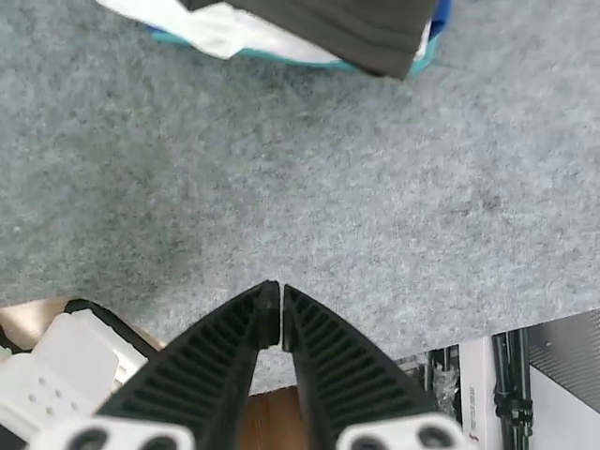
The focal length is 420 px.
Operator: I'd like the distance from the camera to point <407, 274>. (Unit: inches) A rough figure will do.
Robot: That's 11 in.
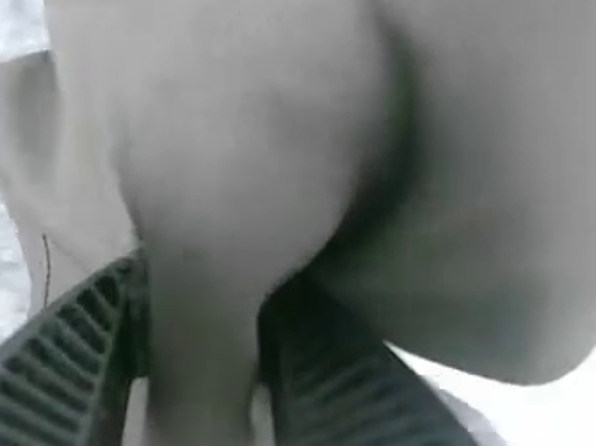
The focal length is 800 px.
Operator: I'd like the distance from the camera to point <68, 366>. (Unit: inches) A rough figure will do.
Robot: That's 4 in.
